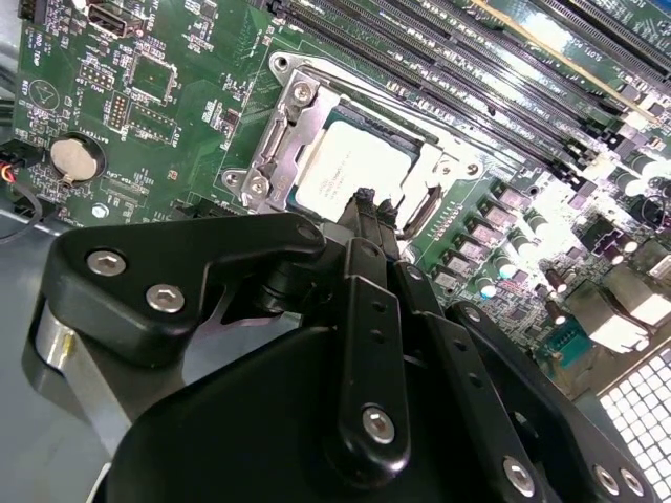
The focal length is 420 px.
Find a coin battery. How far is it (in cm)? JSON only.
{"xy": [77, 158], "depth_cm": 18.3}
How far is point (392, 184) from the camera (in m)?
0.184
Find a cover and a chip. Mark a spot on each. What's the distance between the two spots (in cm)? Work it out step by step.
Cover: at (275, 140), depth ≈ 17.6 cm
Chip: at (342, 167), depth ≈ 18.0 cm
Gap in the image plane ≈ 3.0 cm
Depth gap = 18.0 - 17.6 = 0.4 cm
Straight-line distance = sqrt(gap in the image plane^2 + depth gap^2) = sqrt(3.0^2 + 0.4^2) = 3.0 cm
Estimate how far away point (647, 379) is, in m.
0.194
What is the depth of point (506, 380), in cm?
10.1
